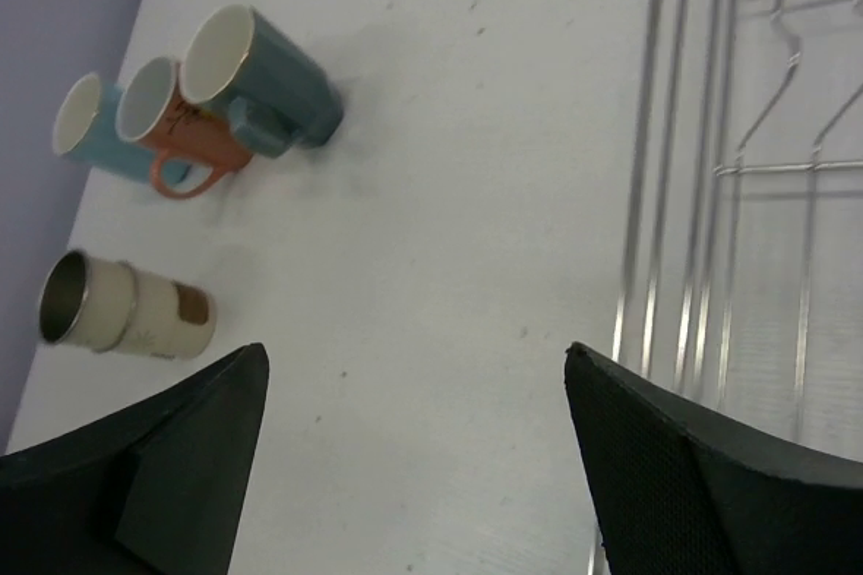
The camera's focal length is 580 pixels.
[request] Would nudging the camera rightward bring the cream mug located at (100, 305) closer to the middle of the view?
A. yes
B. no
[reply] B.
[request] If this photo were rotated a quarter turn anticlockwise, which part would the grey-teal mug located at (246, 70) end up in, top or bottom?
A. bottom
B. top
[reply] A.
[request] If a visual-servo error is the grey-teal mug located at (246, 70)'s pixel position minus the cream mug located at (100, 305)'s, does the x part of that error point right or left?
A. left
B. right
[reply] B.
[request] Ranking the objects by how close they appear to the image's bottom edge, closest first, does the cream mug located at (100, 305) rank above the grey-teal mug located at (246, 70)?
A. yes
B. no
[reply] A.
